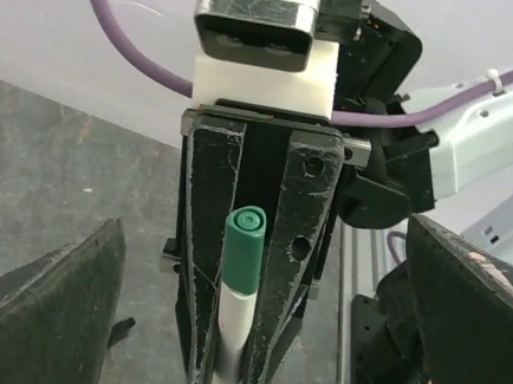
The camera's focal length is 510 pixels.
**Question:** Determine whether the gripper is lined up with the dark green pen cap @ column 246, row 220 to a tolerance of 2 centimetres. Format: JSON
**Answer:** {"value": true}

